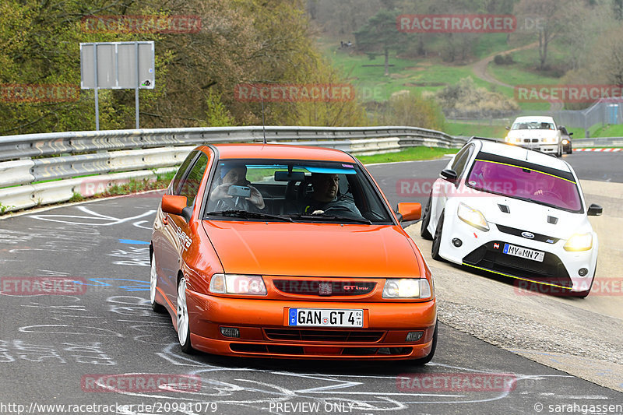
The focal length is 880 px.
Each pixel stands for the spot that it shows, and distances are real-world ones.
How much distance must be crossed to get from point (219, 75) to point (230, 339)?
28.8 m

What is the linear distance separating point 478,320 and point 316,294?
2765 mm

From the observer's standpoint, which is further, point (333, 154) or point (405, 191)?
point (405, 191)

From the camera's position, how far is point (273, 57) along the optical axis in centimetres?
3841

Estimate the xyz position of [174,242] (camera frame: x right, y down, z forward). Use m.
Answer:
(-1.04, 0.27, 6.70)

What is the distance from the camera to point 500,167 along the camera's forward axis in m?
12.5

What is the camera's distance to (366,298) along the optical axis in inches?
220

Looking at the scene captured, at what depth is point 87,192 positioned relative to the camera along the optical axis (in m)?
15.5

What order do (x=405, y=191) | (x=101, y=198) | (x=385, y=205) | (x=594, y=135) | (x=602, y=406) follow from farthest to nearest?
(x=594, y=135)
(x=405, y=191)
(x=101, y=198)
(x=385, y=205)
(x=602, y=406)

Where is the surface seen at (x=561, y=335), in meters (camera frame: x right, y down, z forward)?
(2.21, 1.14, 7.82)

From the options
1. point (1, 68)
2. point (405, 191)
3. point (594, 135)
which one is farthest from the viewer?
point (594, 135)

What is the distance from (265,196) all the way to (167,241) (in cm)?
86

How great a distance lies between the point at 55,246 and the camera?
10406 mm

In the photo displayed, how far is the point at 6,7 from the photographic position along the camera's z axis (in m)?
21.4

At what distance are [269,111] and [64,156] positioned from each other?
25706mm

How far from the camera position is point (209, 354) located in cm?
600

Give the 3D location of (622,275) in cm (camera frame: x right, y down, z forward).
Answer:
(464, 101, 1317)

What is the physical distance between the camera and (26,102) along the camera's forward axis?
2325 centimetres

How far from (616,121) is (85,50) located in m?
56.0

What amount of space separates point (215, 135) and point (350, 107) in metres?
18.5

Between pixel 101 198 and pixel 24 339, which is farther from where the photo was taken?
pixel 101 198

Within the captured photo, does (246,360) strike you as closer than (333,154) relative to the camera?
Yes

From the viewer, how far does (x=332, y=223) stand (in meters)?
6.53
